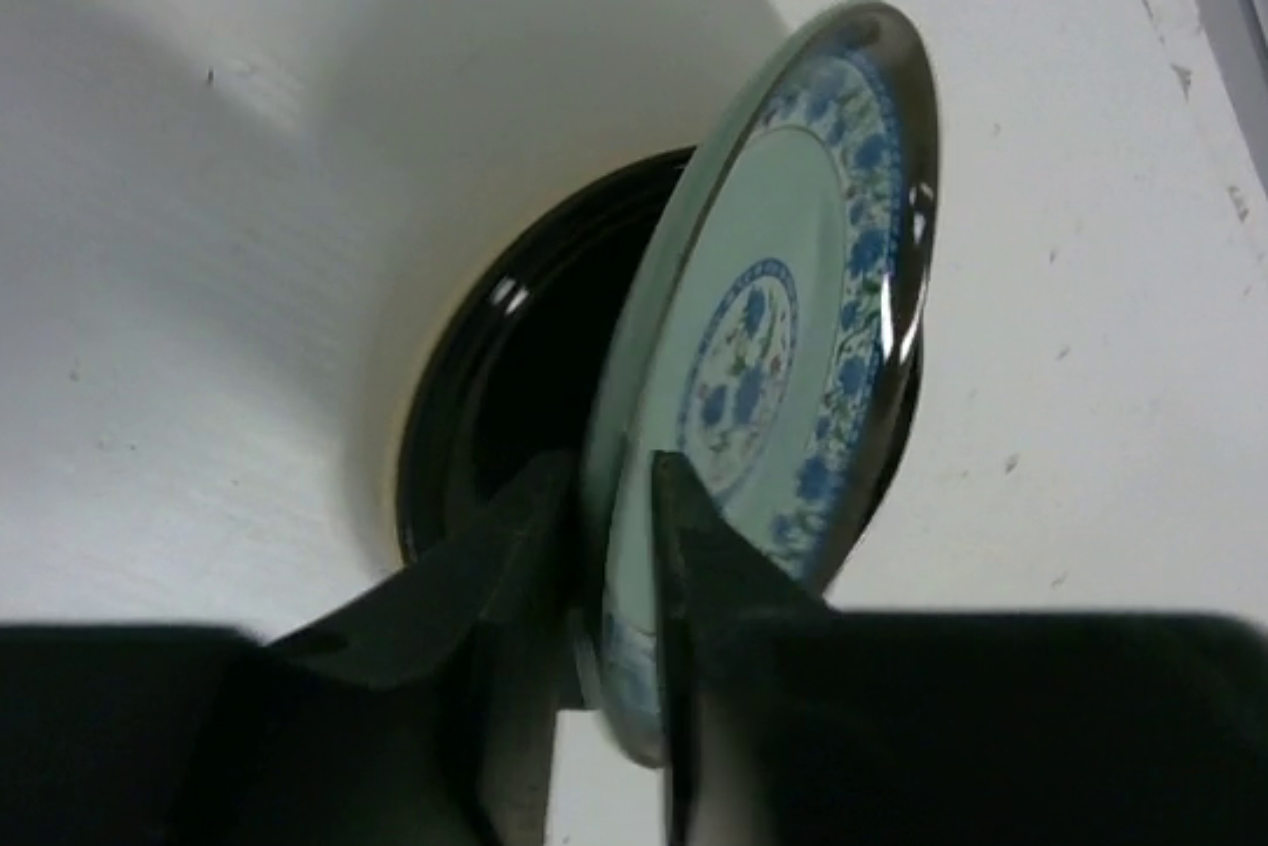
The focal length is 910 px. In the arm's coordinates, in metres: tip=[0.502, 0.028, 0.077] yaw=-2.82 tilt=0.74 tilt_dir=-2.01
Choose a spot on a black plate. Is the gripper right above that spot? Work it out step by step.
Black plate: at (502, 380)
Where the gripper would land: (505, 390)
Gap right in the picture ≈ 0.000 m
Gap up in the picture ≈ 0.002 m
Picture right, in the arm's axes = (cos(yaw), sin(yaw)) = (cos(-2.82), sin(-2.82)) = (-0.949, -0.316)
Picture up, in the arm's axes = (-sin(yaw), cos(yaw)) = (0.316, -0.949)
Move = gap right × picture right + gap up × picture up = 0.000 × (-0.949, -0.316) + 0.002 × (0.316, -0.949) = (0.001, -0.002) m
Goal = tip + move = (0.502, 0.028) + (0.001, -0.002) = (0.503, 0.026) m
Distance to move = √(0.001² + (-0.002)²) = 0.002 m
Lined up (within 0.02 m)? 0.002 < 0.02, so yes
